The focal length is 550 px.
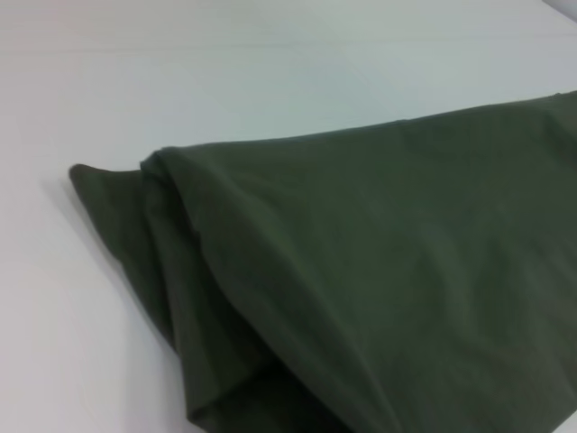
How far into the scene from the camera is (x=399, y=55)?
57.7 cm

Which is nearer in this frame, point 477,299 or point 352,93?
point 477,299

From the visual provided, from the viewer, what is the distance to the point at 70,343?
234 millimetres

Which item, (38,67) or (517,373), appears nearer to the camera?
(517,373)

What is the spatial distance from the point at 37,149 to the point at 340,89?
0.861 feet

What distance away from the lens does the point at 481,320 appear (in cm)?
31.3

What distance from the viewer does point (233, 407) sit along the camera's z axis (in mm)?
233

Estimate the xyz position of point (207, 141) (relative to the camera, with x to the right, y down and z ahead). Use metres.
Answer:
(-0.050, -0.053, 0.370)

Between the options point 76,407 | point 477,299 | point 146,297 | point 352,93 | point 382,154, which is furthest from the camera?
point 352,93

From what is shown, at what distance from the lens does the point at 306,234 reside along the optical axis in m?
0.31

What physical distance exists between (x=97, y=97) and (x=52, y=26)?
0.10 meters

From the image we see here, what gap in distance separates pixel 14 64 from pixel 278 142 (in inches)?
7.21

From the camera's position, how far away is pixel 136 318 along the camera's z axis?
252mm

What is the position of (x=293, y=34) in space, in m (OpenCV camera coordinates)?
(0.011, -0.181, 0.538)

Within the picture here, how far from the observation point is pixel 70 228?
280mm

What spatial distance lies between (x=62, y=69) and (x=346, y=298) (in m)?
0.25

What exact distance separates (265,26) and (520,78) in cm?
30.6

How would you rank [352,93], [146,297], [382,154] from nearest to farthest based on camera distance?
1. [146,297]
2. [382,154]
3. [352,93]

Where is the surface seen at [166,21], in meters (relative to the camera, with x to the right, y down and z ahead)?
(-0.101, -0.173, 0.483)

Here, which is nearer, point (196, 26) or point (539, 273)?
point (539, 273)

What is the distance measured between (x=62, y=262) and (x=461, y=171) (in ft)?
0.96

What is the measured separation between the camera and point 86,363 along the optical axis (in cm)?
23.0

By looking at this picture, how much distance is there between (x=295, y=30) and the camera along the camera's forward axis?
1.796 ft
